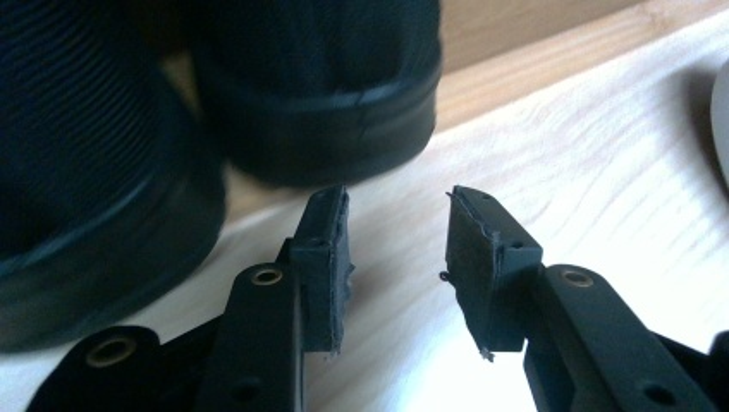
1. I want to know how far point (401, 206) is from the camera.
14.6 centimetres.
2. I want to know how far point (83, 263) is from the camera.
7.8 centimetres.
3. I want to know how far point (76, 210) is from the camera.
7.2 centimetres.
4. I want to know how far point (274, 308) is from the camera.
6.4 centimetres.
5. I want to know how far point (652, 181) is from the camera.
16.9 centimetres.
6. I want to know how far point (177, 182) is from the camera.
9.2 centimetres.
